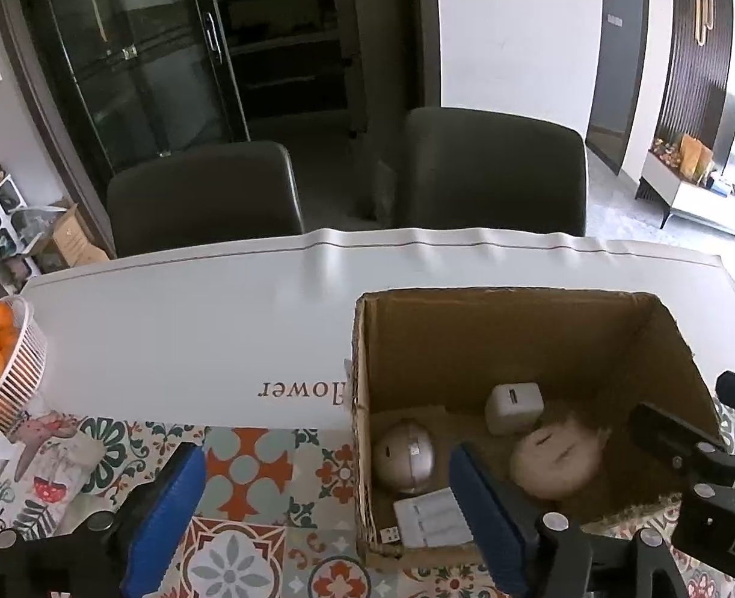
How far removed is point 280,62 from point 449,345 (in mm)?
3134

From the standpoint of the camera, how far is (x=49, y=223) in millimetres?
1176

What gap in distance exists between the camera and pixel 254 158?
1.728 feet

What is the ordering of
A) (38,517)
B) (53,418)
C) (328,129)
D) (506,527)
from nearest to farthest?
(506,527)
(38,517)
(53,418)
(328,129)

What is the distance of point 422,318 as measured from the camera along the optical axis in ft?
0.79

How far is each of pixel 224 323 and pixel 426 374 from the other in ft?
0.85

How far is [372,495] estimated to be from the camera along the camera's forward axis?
0.884ft

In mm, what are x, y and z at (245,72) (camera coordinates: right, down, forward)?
(-948, -1949, 2578)

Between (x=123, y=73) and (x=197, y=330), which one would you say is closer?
(x=197, y=330)

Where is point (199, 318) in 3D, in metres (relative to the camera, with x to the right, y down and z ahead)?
(-0.208, 0.021, 0.429)

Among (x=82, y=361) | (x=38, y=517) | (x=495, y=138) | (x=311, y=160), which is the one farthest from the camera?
(x=311, y=160)

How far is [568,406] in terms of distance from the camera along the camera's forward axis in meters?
0.32

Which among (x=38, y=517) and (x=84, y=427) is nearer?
(x=38, y=517)

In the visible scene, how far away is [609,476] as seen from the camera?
26.2 cm

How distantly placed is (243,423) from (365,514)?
9.04 inches

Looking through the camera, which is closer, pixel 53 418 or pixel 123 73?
pixel 53 418

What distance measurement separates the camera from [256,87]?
105.80 inches

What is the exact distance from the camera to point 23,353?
13.02 inches

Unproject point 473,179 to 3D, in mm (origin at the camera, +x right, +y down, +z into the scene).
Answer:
(198, -225, 645)

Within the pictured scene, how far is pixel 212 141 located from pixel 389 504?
1.50m

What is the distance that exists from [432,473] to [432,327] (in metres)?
0.12

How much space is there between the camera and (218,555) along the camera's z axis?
0.24 meters

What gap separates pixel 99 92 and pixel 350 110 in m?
1.07
